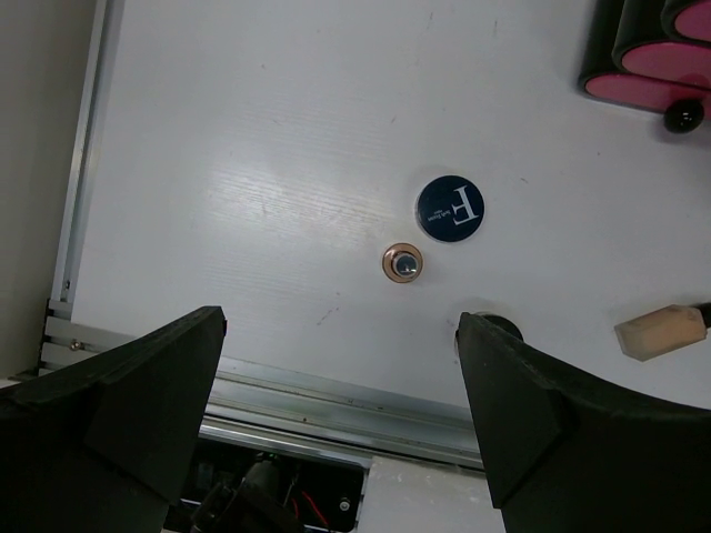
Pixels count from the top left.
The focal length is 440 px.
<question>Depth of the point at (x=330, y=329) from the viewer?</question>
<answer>44.7 cm or so.</answer>
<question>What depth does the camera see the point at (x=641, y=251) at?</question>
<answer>Around 43.3 cm.</answer>
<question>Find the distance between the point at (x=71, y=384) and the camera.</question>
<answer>Somewhere near 7.9 cm.</answer>
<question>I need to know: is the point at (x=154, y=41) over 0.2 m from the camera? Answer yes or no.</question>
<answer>yes</answer>
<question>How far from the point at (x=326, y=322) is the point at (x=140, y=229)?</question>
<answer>Roughly 21.4 cm in a straight line.</answer>
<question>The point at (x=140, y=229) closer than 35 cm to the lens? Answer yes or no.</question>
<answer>no</answer>
